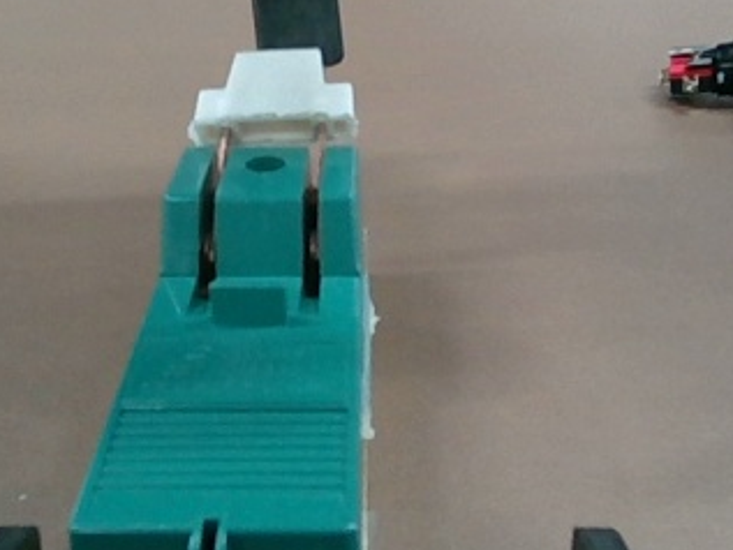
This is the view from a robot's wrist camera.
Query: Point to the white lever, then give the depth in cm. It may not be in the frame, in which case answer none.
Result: x=276, y=98, 22 cm
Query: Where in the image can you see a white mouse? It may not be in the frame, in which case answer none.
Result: none
